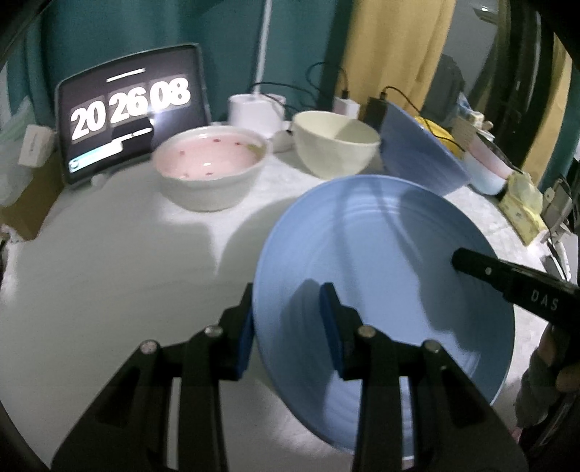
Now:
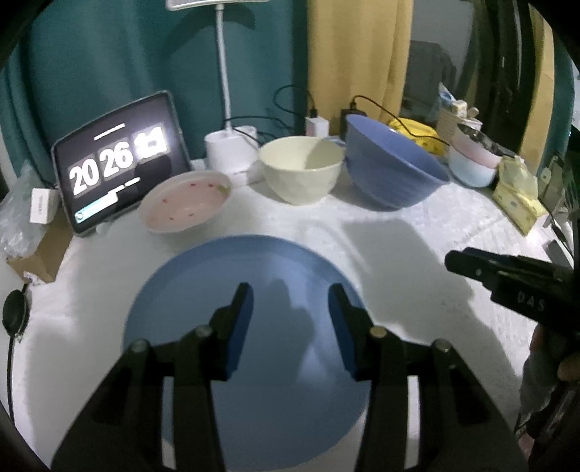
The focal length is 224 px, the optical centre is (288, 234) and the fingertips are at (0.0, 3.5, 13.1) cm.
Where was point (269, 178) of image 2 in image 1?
[302, 146]
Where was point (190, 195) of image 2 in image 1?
[212, 151]
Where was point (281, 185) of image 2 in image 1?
[317, 155]
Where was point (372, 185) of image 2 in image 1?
[404, 170]
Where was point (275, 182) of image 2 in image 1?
[309, 150]
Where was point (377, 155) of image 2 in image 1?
[417, 139]
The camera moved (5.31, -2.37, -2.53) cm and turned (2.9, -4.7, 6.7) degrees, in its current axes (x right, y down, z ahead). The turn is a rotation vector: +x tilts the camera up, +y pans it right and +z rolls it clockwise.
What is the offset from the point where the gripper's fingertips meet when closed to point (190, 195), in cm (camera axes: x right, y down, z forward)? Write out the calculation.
Match in image 1: (212, 151)
Lens distortion: small
Corrected for the turn = (212, 151) rotated by (-2.9, 4.7, -6.7) degrees = (225, 173)
Disparity in x = 225 - 190 = 35 px
Pixels from centre = 225 - 288 = -63 px
Depth = (focal length * move right - pixels from centre * move ahead) / disparity = (224 * 5.31 - (-63) * (-2.53)) / 35 = (1189.44 - 159.39) / 35 = 1030.05 / 35 = 29.4 cm
Right of the camera: about -13.9 cm
Down from the camera: about -5.5 cm
Offset = (right, down, depth) - fingertips = (-13.9, -5.5, 29.4) - (0.0, 3.5, 13.1) = (-13.9, -9.0, 16.3) cm
Between the fingers? no
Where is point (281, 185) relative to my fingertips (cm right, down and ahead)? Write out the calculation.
Match in image 1: (317, 155)
Lens distortion: small
Corrected for the turn = (317, 155) rotated by (-2.9, 4.7, -6.7) degrees = (326, 163)
Disparity in x = 326 - 281 = 45 px
Pixels from centre = 326 - 288 = 38 px
Depth = (focal length * move right - pixels from centre * move ahead) / disparity = (224 * 5.31 - 38 * (-2.53)) / 45 = (1189.44 - (-96.14)) / 45 = 1285.58 / 45 = 28.6 cm
Right of the camera = (x - centre x) * depth / focal length = (281 - 288) * 28.6 / 224 = -0.9 cm
Down from the camera = (y - centre y) * depth / focal length = (185 - 234) * 28.6 / 224 = -6.3 cm
Offset = (right, down, depth) - fingertips = (-0.9, -6.3, 28.6) - (0.0, 3.5, 13.1) = (-0.9, -9.8, 15.5) cm
Between the fingers? no
